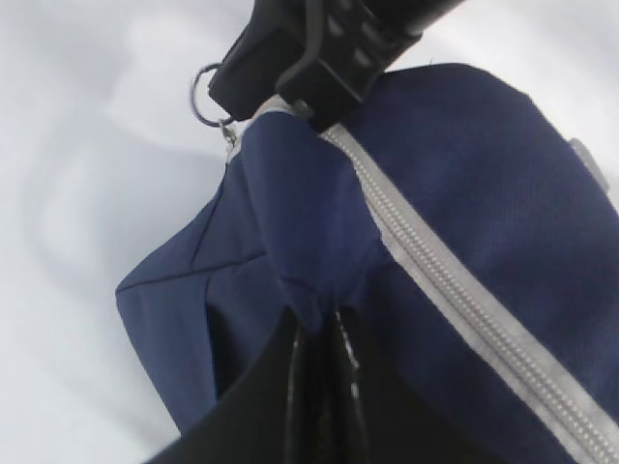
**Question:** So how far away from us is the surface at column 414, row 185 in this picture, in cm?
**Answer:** 13.2 centimetres

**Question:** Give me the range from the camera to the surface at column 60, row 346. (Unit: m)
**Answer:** 0.280 metres

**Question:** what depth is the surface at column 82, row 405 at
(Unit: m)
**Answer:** 0.276 metres

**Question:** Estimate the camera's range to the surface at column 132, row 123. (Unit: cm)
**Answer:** 32.8 centimetres

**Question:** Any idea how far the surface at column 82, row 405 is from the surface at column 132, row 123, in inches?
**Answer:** 7.1 inches

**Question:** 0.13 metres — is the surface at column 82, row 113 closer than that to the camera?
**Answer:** nope

